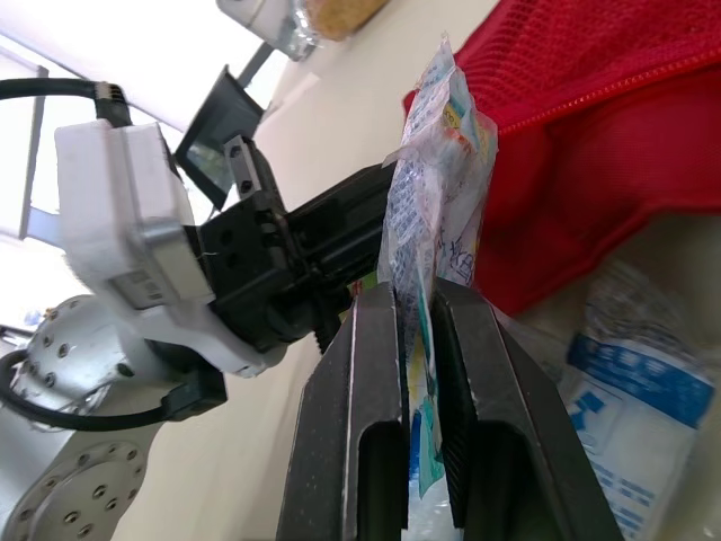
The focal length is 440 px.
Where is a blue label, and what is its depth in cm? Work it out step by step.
Position in the image: (667, 388)
Edge pixels: (630, 395), (650, 356)
Apparent size = sqrt((650 - 630)^2 + (395 - 356)^2) = 44 px
Physical size ≈ 1.1 cm
Distance from the camera = focal length * physical size / apparent size = 440 * 1.1 / 44 = 11.0 cm
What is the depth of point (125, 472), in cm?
20.5
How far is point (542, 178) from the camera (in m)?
0.170
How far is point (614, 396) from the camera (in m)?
0.109
